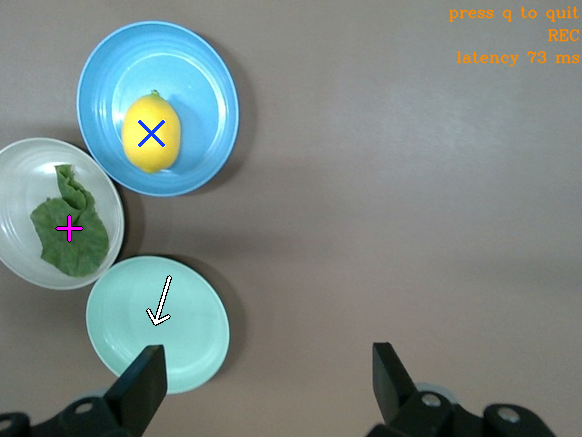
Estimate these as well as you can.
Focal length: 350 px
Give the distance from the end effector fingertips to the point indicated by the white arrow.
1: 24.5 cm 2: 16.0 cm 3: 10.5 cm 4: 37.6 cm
4
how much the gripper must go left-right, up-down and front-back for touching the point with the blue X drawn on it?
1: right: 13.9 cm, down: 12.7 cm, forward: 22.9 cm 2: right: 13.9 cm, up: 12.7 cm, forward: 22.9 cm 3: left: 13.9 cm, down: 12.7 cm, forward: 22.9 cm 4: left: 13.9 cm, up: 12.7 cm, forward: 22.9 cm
4
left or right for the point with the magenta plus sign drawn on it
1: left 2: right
1
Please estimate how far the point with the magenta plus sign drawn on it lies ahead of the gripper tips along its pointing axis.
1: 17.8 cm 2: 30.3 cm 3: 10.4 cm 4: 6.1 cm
2
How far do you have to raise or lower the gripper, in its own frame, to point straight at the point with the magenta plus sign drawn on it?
Up: 1.3 cm
